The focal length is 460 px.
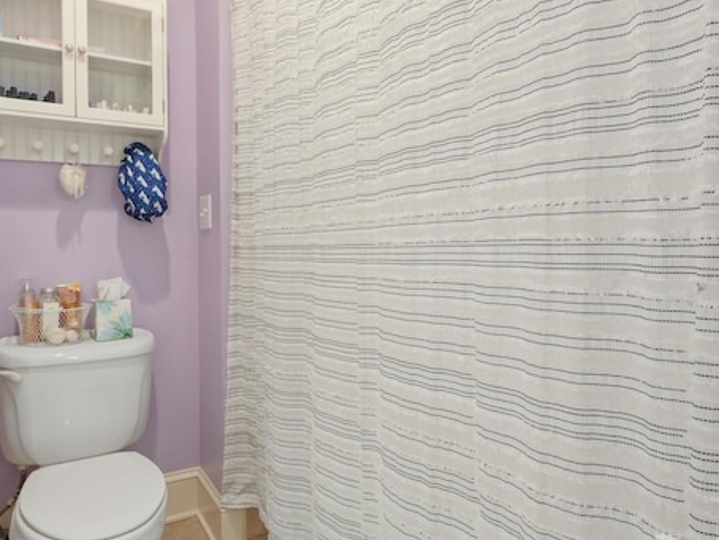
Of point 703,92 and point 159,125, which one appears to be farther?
point 159,125

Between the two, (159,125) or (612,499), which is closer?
(612,499)

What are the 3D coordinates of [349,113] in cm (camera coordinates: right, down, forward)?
(-3, -36, 104)

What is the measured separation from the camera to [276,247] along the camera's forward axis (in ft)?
4.29

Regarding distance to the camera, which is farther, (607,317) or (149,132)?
(149,132)

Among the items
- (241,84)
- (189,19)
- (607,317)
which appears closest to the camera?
(607,317)

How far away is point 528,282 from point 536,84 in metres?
0.28

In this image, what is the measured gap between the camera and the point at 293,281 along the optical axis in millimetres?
1248

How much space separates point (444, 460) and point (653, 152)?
58 centimetres

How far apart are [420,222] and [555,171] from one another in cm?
28

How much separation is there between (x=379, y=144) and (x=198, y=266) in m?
1.10

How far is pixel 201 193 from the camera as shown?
1.71m

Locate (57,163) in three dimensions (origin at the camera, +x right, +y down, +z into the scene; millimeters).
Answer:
(-1067, -376, 1500)

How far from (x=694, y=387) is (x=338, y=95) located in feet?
2.80

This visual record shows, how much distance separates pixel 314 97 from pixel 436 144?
45cm

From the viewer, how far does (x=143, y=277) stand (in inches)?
66.0

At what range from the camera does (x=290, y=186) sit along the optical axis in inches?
48.7

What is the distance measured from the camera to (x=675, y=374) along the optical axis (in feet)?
1.82

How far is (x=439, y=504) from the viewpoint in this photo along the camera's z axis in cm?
86

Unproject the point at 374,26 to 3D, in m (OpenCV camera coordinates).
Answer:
(0.03, -0.52, 0.95)

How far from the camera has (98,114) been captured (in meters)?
1.41

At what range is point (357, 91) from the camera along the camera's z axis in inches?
39.5

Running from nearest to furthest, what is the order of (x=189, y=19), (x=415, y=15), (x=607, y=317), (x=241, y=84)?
1. (x=607, y=317)
2. (x=415, y=15)
3. (x=241, y=84)
4. (x=189, y=19)
